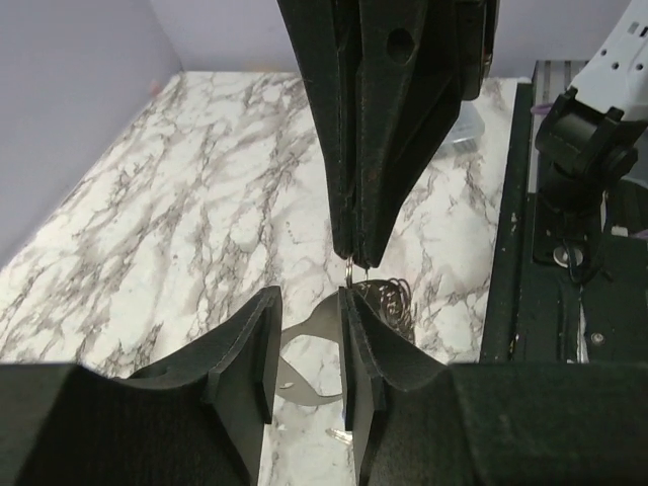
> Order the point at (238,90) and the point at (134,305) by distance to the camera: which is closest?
The point at (134,305)
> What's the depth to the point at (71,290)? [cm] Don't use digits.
Fifty-seven centimetres
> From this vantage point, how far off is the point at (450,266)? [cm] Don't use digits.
Forty-eight centimetres
